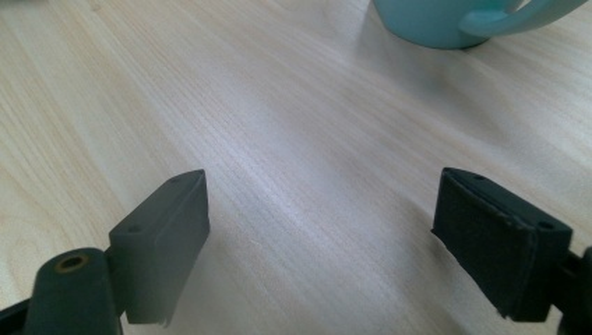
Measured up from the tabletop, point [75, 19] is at 0.000 m.
